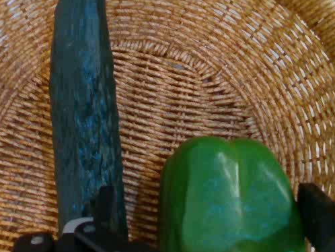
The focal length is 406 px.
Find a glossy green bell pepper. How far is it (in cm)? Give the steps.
Location: (228, 200)
Opposite edges: (159, 199), (295, 203)
Size in pixels = sqrt((295 - 159)**2 + (203 - 199)**2) = 136 px
Actual size ~ 6.7 cm
Depth = focal length * actual size / size in pixels = 406 * 6.7 / 136 = 20.0 cm
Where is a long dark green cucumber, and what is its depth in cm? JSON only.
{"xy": [84, 100], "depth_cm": 19.8}
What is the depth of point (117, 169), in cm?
20.1
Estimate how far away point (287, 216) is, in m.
0.185
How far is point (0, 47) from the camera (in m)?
0.252
